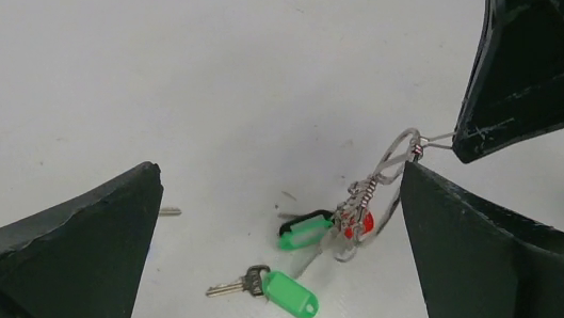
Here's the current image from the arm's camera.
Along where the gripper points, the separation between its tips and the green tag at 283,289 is 1.0 inches.
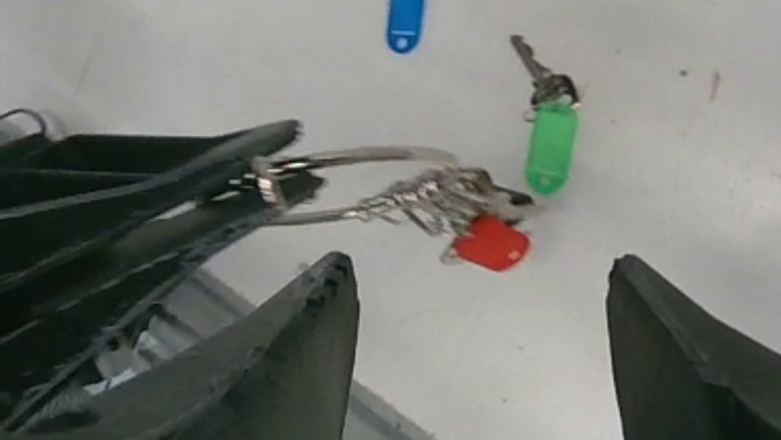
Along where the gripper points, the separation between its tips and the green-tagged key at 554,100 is 8.5 inches.
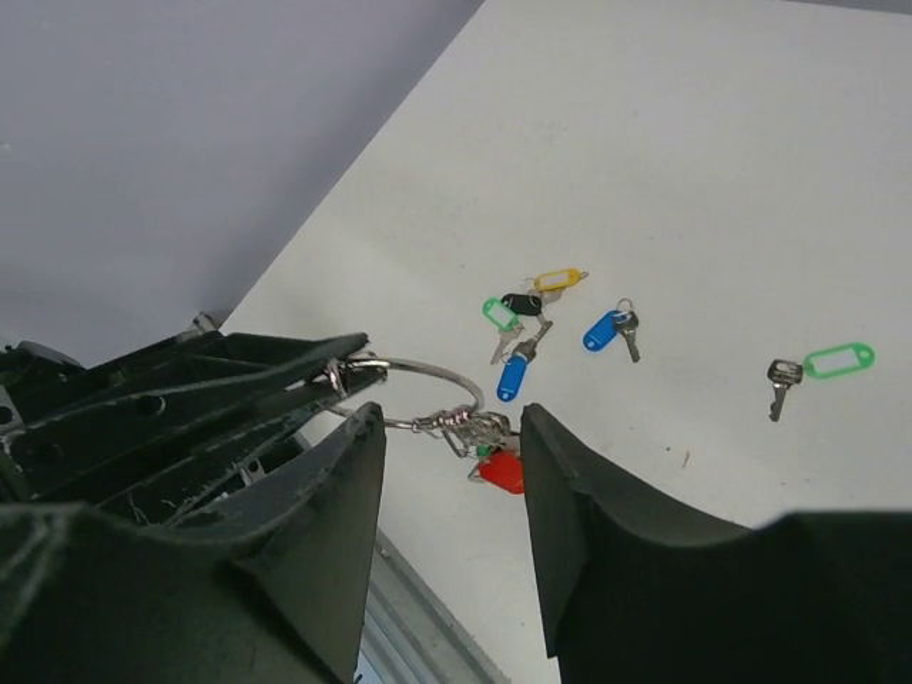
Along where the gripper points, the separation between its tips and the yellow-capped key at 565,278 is 13.2 inches.
